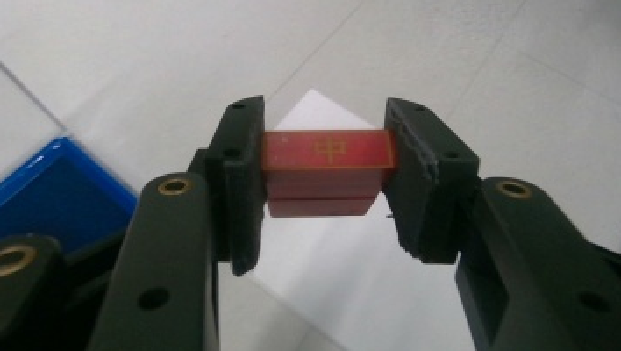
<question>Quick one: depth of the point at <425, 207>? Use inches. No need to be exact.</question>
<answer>3in.</answer>
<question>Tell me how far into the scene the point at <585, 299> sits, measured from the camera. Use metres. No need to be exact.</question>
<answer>0.06m.</answer>
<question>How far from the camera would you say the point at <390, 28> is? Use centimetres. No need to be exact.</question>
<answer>26cm.</answer>
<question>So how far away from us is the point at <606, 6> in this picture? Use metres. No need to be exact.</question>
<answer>0.29m.</answer>
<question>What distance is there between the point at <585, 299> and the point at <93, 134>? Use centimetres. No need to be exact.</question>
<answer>22cm.</answer>
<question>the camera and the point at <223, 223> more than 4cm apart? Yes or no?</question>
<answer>Yes.</answer>
